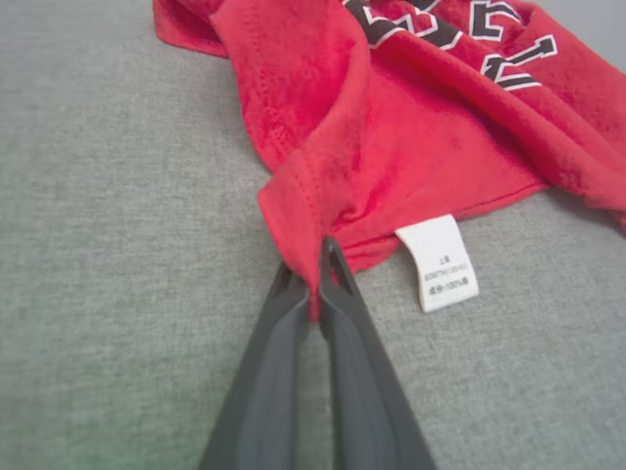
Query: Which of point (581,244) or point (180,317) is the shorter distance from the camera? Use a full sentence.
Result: In the comparison between point (581,244) and point (180,317), the closer to the camera is point (180,317).
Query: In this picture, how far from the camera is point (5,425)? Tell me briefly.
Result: The z-distance from the camera to point (5,425) is 2.9 in.
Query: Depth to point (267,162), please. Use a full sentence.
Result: In this image, the depth of point (267,162) is roughly 5.1 in.
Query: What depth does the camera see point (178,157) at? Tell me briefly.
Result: By my estimate, point (178,157) is 4.9 in from the camera.
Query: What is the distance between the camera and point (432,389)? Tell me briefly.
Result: From the lens, point (432,389) is about 3.8 in away.
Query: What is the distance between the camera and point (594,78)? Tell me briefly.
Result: The distance from the camera to point (594,78) is 7.3 in.
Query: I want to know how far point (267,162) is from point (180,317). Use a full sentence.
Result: Measured point to point, point (267,162) and point (180,317) are 2.6 in apart.
